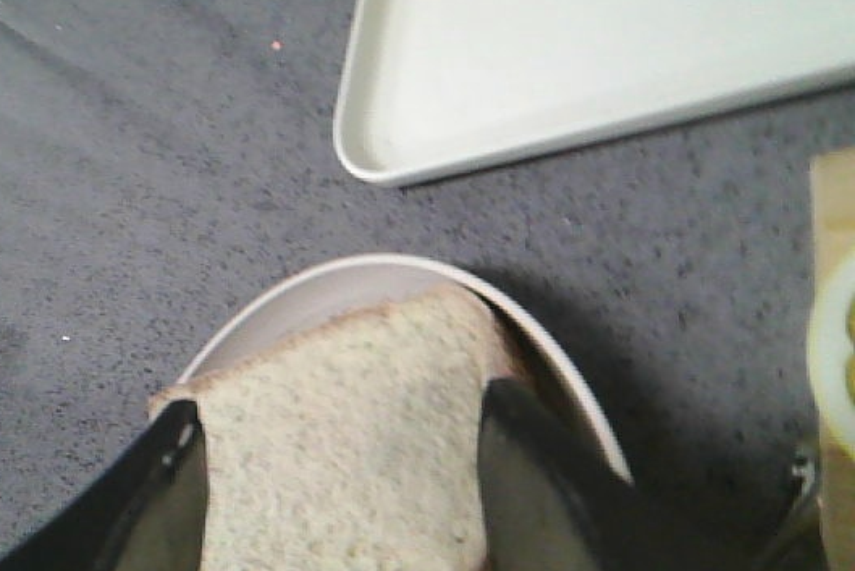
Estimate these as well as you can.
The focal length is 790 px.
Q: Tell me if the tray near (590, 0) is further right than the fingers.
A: yes
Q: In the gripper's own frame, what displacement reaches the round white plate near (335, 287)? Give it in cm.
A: The gripper should go 0.3cm left, 3.4cm down and 13.3cm forward.
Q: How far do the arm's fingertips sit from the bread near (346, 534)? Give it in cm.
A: My estimate: 7.6cm.
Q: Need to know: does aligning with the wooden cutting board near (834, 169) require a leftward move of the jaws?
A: no
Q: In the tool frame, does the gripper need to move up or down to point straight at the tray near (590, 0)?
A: For pointing at the tray near (590, 0), the required vertical shift in the gripper frame is up.
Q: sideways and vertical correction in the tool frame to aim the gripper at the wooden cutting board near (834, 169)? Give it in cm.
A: You'd move 10.3cm right and 2.4cm up.
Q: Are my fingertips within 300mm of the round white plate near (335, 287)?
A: yes
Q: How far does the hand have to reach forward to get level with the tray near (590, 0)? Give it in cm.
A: It's 16.8cm.
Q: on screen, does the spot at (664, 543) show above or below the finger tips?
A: The spot at (664, 543) appears below the finger tips in the photo.
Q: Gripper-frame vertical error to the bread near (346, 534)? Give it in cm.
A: The TCP, moving up or down in the gripper frame to center on the bread near (346, 534), needs to go 5.8cm down.
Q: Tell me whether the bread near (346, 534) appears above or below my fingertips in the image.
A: The bread near (346, 534) appears below the fingertips in the image.
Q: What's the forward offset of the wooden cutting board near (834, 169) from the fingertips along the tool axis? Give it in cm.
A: Something like 6.7cm.
